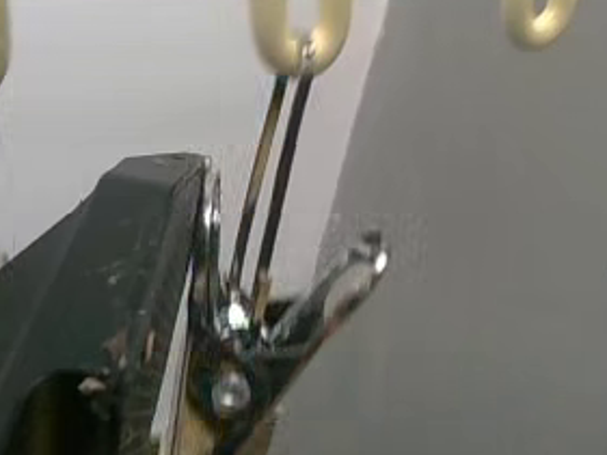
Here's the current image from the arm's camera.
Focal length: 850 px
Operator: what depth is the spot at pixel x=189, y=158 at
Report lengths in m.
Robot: Maybe 0.099 m.
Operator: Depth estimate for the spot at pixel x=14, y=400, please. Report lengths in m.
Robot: Estimated at 0.064 m.
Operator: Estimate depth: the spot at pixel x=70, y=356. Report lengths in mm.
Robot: About 66 mm from the camera.
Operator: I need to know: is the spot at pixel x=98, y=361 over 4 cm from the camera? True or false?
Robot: true
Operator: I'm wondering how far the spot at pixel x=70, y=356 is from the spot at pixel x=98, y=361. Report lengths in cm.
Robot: 0.2 cm
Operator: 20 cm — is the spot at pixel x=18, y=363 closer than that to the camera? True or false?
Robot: true
